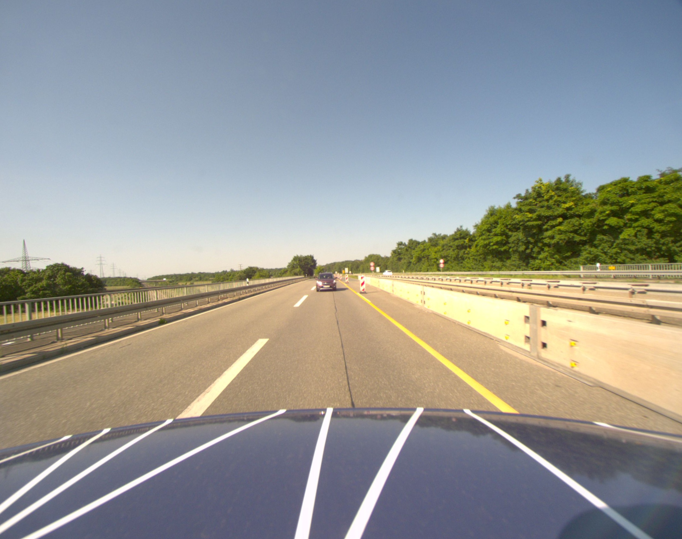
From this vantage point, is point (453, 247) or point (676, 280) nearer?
point (676, 280)

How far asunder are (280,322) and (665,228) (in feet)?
95.2

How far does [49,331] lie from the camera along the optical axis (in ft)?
18.3

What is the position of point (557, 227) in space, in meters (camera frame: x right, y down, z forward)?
(23.31, -4.50, 30.09)

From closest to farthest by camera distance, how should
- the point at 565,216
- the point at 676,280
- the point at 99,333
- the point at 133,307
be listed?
1. the point at 99,333
2. the point at 133,307
3. the point at 676,280
4. the point at 565,216

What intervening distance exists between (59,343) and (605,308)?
12.9m

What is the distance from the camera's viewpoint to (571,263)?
28.0 m

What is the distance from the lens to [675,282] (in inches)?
659

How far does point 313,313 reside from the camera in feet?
35.0

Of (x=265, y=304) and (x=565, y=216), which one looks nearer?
(x=265, y=304)

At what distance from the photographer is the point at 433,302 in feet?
30.1

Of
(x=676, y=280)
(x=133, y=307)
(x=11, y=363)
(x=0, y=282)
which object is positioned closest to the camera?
(x=11, y=363)

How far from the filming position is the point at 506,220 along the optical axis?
34788mm

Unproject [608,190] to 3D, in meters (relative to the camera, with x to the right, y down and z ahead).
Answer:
(22.89, -6.68, 24.09)

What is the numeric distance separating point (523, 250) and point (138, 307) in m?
35.9

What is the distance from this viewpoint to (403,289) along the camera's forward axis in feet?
44.0

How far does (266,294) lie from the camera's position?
827 inches

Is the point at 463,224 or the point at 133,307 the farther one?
the point at 463,224

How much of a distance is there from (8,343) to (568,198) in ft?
126

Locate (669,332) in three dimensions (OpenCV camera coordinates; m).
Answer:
(6.96, 1.35, 5.95)

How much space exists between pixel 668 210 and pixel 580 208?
6.92m

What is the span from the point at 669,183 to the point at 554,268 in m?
10.2

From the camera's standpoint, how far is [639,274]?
1894cm
